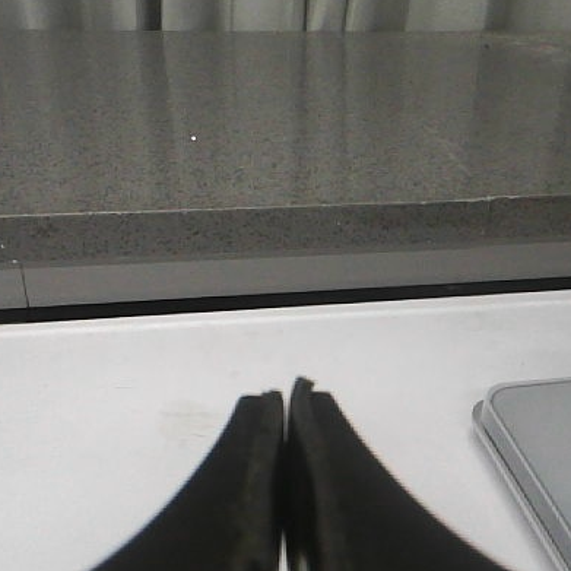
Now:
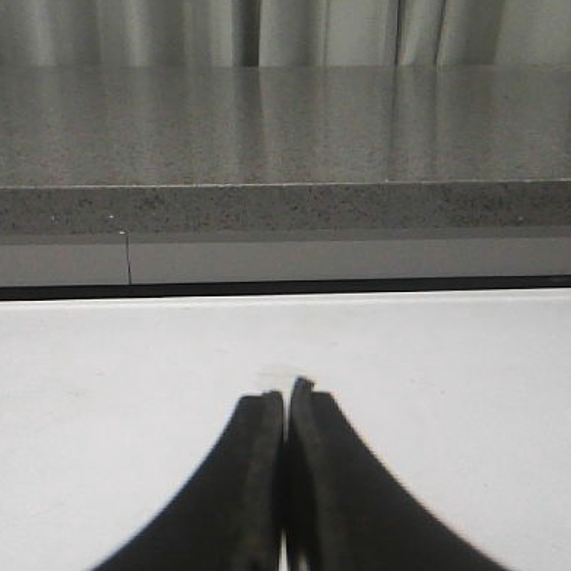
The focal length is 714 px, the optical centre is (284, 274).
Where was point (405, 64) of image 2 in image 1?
[313, 31]
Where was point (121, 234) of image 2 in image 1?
[14, 263]
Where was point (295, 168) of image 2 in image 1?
[196, 187]
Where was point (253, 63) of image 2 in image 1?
[156, 26]
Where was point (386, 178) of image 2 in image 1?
[286, 201]
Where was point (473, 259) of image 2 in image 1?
[373, 272]
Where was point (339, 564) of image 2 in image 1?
on the gripper
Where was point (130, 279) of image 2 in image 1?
[28, 303]
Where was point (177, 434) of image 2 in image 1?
[78, 493]
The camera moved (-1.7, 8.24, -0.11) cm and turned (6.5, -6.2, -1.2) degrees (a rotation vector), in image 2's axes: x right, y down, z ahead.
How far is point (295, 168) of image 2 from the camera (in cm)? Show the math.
Same point in image 1: (196, 187)
Lens distortion: small
Without the rotation = (196, 187) rotated by (-6.5, 6.2, 1.2) degrees = (275, 268)
Disparity in y = 268 - 168 = 100 px
Pixels from centre = 268 - 274 = -6 px
Depth = (focal length × move down - pixels from centre × move ahead) / disparity = (714 × 8.24 - (-6) × (-0.11)) / 100 = (5883.36 - 0.66) / 100 = 5882.7 / 100 = 58.8 cm
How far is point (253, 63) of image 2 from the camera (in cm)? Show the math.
Same point in image 1: (156, 26)
Lens distortion: small
Without the rotation = (156, 26) rotated by (-6.5, 6.2, 1.2) degrees = (242, 115)
Disparity in y = 115 - 63 = 52 px
Pixels from centre = 115 - 274 = -159 px
Depth = (focal length × move down - pixels from centre × move ahead) / disparity = (714 × 8.24 - (-159) × (-0.11)) / 52 = (5883.36 - 17.49) / 52 = 5865.87 / 52 = 112.8 cm
